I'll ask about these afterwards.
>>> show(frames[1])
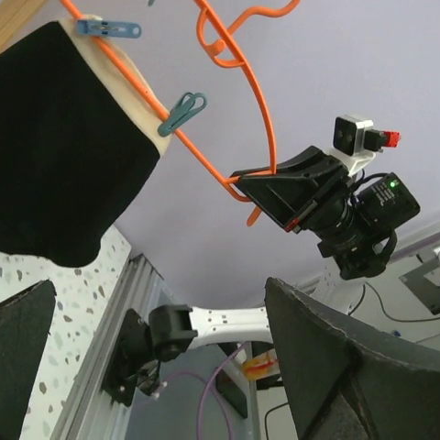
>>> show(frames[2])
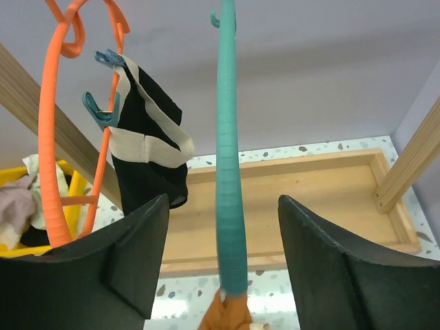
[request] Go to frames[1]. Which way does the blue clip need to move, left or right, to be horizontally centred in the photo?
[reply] right
